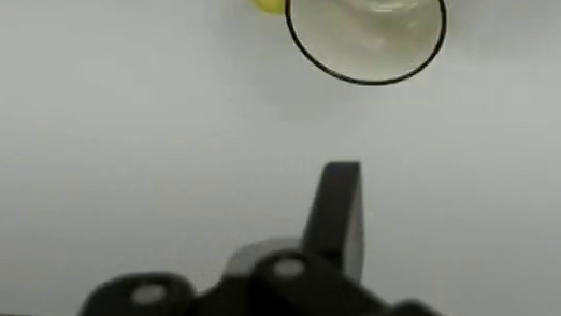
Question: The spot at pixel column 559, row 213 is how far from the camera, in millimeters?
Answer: 632 mm

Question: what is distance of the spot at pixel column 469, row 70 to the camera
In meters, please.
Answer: 0.565 m

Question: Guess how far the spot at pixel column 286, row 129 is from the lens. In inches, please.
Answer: 25.3 in

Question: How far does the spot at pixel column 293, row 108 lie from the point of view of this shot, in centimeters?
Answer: 62.6 cm

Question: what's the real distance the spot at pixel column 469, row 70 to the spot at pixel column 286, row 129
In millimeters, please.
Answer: 158 mm

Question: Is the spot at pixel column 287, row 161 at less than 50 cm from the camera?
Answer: nope

